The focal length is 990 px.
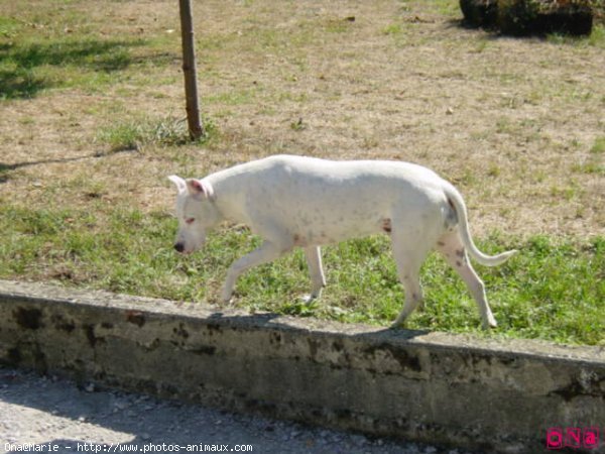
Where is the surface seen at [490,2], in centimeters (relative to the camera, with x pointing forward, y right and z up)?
(1514, 287, 342)

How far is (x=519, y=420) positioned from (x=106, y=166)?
5.53 meters

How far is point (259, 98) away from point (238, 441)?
7084mm

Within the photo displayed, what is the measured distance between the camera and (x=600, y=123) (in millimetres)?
10141

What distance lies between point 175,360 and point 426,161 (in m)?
4.18

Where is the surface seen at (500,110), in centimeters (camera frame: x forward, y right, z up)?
(1084, 216, 127)

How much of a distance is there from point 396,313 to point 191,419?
1.38 m

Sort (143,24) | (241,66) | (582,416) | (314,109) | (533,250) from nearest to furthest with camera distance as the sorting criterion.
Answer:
(582,416) < (533,250) < (314,109) < (241,66) < (143,24)

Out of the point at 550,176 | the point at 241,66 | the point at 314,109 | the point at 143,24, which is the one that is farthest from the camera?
the point at 143,24

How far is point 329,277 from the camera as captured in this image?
661 centimetres

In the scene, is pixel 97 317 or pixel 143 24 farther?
pixel 143 24

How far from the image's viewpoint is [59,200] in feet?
27.7

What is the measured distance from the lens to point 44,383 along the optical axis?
5984mm

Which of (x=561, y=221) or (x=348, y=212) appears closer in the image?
(x=348, y=212)

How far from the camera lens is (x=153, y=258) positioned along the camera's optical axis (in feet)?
23.1

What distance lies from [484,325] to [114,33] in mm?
12106

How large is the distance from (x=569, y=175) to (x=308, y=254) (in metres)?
3.39

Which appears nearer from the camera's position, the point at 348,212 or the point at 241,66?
the point at 348,212

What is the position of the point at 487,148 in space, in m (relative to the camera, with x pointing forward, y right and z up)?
(9.49, 1.77, 0.75)

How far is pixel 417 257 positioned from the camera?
17.4 ft

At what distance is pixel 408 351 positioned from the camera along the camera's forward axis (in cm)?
507

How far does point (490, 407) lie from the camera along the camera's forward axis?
16.2 ft

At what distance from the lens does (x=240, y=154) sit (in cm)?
948
